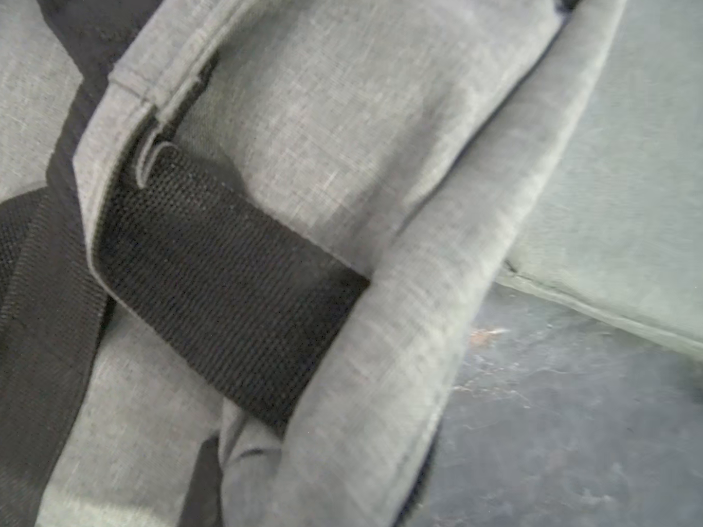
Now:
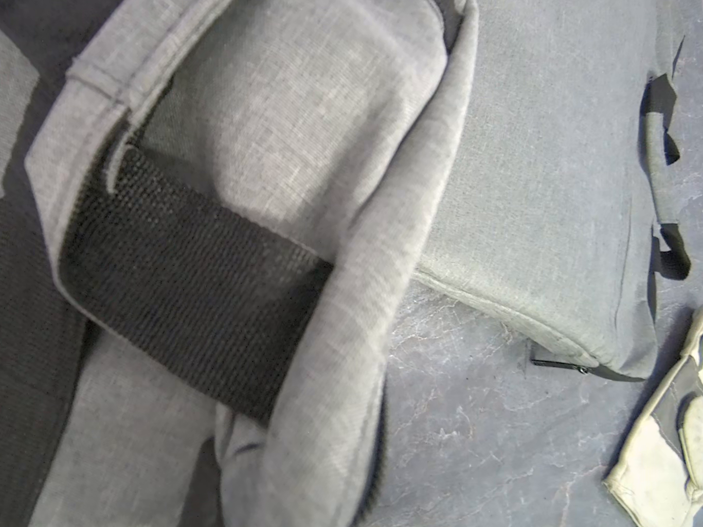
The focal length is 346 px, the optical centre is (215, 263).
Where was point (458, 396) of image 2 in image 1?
[614, 450]
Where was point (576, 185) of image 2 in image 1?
out of view
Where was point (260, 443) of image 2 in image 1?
moved
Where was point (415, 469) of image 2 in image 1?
out of view
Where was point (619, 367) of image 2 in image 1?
out of view
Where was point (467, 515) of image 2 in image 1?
out of view
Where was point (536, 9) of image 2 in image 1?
out of view
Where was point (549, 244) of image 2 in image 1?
out of view
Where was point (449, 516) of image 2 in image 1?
out of view
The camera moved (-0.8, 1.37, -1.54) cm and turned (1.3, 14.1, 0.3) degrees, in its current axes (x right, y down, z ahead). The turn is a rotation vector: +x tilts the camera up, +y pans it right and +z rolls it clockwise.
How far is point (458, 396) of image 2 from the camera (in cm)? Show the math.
Match in image 1: (614, 450)
Lens distortion: small, but non-square pixels can throw off triangulation
Depth by eye ≈ 30.3 cm
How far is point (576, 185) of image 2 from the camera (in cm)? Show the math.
Match in image 1: out of view, so can't triangulate
Depth by eye ≈ 28.4 cm
